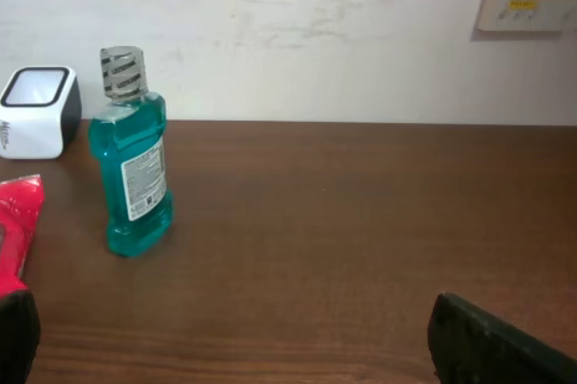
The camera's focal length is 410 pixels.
Q: lateral offset of the blue bottle from the end effector's fingertips. [centimetres]
8 centimeters to the left
Give the along-axis distance from the fingertip plane to the blue bottle. [centimetres]
~21 centimeters
